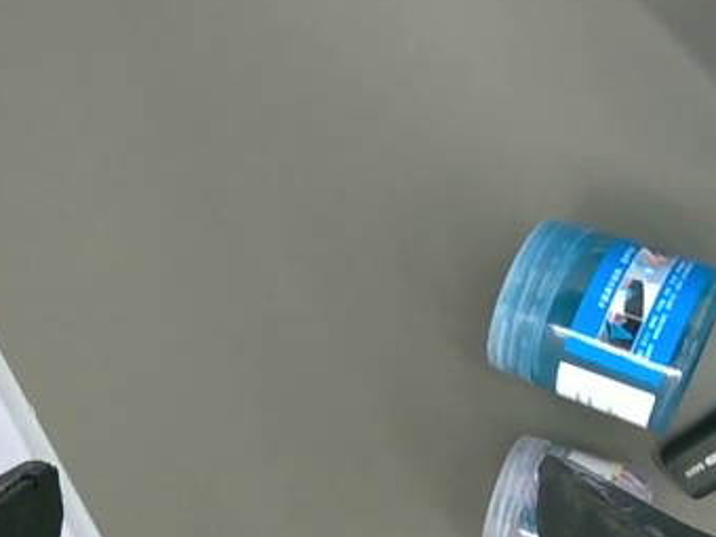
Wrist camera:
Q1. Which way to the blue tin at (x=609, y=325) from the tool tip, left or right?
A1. right

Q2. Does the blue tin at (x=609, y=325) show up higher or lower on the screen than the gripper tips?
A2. higher

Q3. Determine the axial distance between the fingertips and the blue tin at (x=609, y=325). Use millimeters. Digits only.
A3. 120

